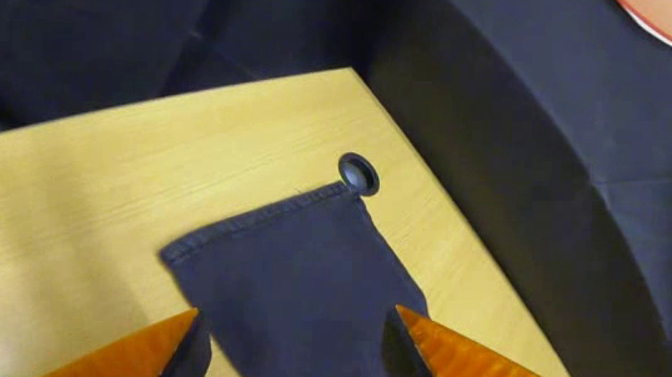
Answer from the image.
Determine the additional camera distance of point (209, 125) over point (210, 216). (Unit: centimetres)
4.3 cm
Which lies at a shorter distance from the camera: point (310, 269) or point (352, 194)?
point (310, 269)
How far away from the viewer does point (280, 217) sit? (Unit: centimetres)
30.2 cm
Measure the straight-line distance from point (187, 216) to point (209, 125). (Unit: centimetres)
9.9 cm
